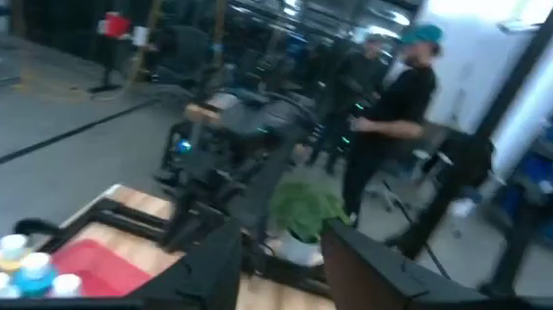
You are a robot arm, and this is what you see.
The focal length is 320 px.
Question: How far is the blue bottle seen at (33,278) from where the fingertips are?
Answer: about 0.440 m

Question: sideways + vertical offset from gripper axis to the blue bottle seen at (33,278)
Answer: left: 0.302 m, down: 0.209 m

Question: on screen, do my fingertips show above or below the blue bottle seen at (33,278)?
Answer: above

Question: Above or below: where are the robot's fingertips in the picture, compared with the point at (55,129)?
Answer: below

